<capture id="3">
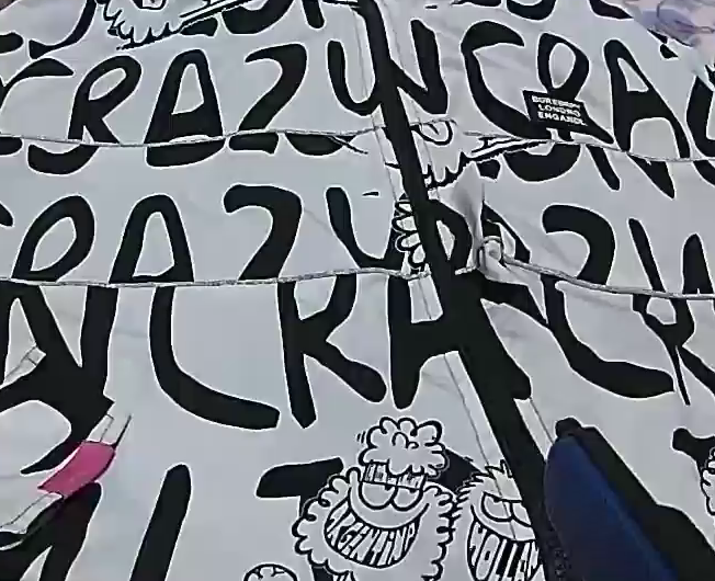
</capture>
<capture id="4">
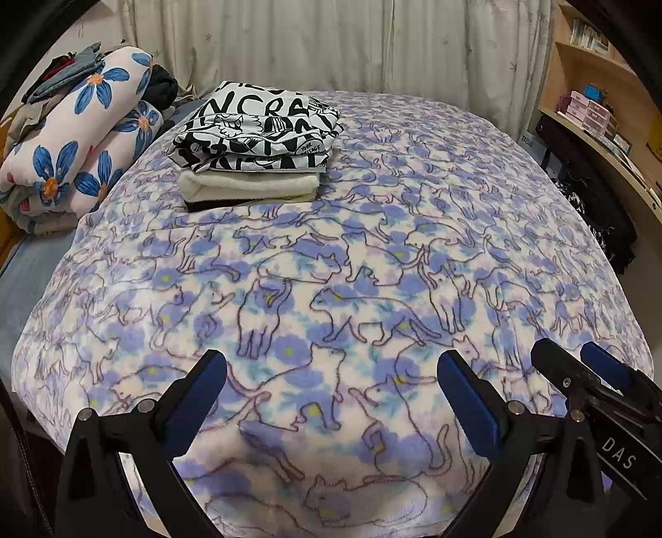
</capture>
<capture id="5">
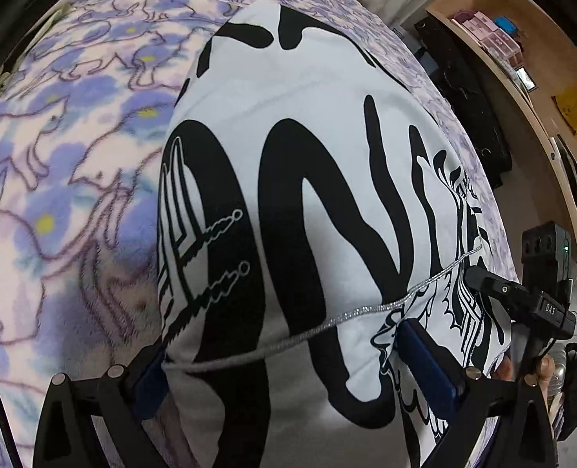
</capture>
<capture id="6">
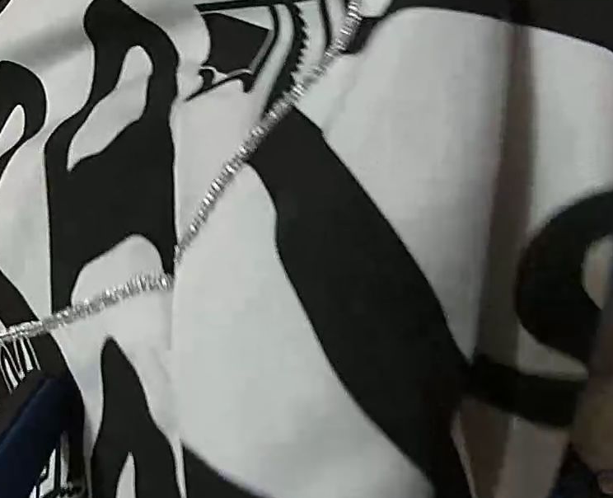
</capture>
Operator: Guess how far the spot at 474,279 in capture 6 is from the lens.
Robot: 7.2 cm.
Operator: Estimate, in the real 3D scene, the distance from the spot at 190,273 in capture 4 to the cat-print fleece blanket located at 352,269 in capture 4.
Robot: 24.6 cm.
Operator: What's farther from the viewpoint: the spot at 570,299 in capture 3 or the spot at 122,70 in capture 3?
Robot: The spot at 122,70 in capture 3.
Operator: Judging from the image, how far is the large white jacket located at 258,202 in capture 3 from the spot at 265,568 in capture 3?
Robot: 20.1 cm.
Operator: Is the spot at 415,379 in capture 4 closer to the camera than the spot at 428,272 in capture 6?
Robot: No.
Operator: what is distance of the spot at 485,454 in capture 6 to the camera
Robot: 7.7 cm.
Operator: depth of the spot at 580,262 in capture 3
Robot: 35.7 cm.
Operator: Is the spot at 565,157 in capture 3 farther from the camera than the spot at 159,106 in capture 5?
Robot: Yes.
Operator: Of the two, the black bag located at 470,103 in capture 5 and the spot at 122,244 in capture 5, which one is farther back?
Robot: The black bag located at 470,103 in capture 5.
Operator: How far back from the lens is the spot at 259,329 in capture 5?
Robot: 7.0 cm.
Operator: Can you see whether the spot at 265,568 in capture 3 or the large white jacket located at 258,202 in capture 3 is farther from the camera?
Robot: The large white jacket located at 258,202 in capture 3.
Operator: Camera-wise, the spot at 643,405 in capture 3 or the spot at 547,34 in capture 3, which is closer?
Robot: The spot at 643,405 in capture 3.
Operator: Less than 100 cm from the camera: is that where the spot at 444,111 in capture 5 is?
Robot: Yes.
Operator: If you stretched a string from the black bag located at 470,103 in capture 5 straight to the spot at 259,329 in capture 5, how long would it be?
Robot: 96.3 cm.
